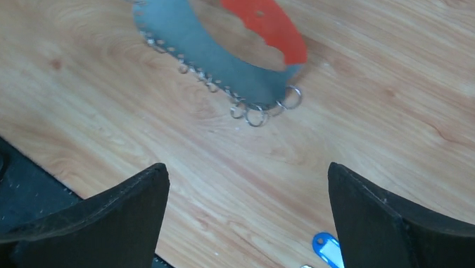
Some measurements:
Q: Operator question: is the blue tag on the right of the gripper?
A: Yes.
Q: how much further does the gripper need to advance to be level with the blue tag
(in cm) Tell me briefly.
A: The along-axis distance from the fingertips to the blue tag works out to 1.6 cm.
